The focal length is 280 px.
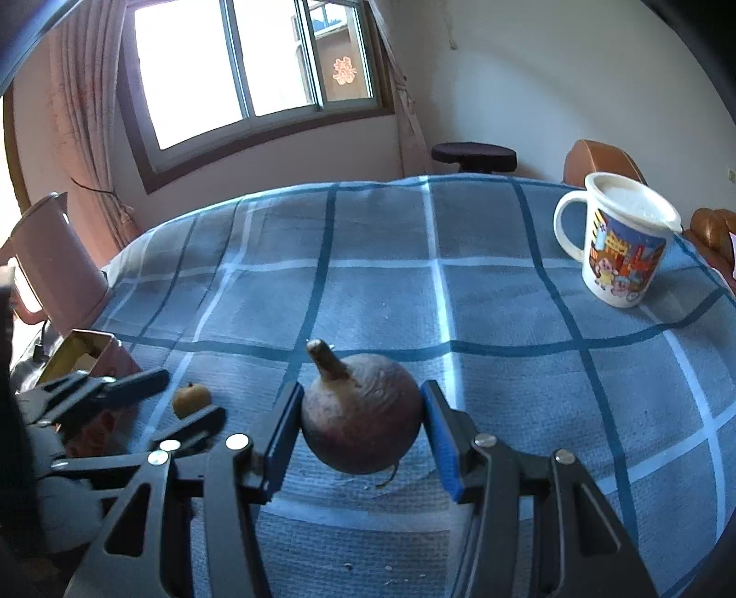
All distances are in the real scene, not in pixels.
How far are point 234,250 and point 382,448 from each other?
0.28 metres

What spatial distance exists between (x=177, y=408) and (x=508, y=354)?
216 millimetres

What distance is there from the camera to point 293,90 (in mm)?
1233

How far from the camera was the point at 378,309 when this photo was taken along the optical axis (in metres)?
0.21

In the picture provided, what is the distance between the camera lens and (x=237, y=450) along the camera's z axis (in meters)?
0.07

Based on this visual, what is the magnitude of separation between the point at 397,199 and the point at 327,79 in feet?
5.99

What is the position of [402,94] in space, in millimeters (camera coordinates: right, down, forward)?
(339, -1718, 1685)

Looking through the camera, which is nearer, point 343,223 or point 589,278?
point 589,278

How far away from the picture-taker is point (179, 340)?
0.22 metres

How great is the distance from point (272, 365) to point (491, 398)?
0.468 ft

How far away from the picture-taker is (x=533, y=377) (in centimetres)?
14.5

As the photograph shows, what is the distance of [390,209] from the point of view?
0.886ft

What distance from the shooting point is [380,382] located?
0.10 m

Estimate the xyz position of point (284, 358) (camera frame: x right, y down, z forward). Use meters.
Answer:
(-0.053, 0.030, 0.191)

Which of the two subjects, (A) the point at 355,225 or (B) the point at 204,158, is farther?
(B) the point at 204,158

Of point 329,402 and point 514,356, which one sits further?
point 514,356

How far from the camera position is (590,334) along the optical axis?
15.8cm
